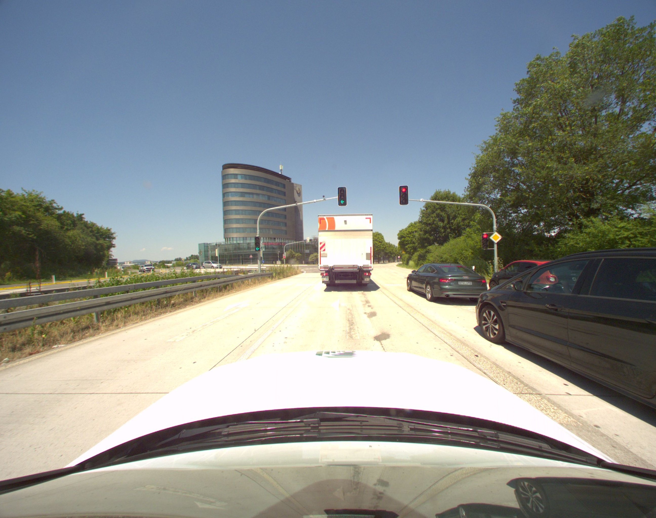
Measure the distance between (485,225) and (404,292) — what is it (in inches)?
547

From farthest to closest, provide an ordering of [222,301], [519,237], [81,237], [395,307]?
[81,237]
[519,237]
[222,301]
[395,307]

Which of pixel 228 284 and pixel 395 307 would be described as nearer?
pixel 395 307

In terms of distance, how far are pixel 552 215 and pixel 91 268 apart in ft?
184

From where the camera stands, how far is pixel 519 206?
59.2 ft

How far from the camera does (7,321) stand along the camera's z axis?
422cm

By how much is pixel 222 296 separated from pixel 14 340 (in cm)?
622

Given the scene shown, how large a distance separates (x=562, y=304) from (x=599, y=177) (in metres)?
14.7

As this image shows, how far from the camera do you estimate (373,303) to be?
8.53 m

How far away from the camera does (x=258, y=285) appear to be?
15.0m

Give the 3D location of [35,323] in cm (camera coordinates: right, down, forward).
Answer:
(-551, 121, 455)

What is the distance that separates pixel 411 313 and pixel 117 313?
8270 millimetres

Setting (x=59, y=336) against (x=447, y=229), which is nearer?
(x=59, y=336)

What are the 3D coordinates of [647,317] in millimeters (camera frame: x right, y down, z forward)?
(2928, 550, 2282)

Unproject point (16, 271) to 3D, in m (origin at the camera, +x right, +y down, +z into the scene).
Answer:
(-30.03, 1.31, 23.29)

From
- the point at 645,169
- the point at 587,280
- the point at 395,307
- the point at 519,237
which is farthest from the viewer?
the point at 519,237

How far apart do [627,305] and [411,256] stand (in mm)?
67783

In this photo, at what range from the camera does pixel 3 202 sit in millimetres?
21303

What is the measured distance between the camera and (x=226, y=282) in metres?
12.2

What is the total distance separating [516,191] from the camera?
18.8 meters

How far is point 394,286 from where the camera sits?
1356 centimetres

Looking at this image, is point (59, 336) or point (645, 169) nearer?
point (59, 336)

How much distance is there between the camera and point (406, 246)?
63249 millimetres
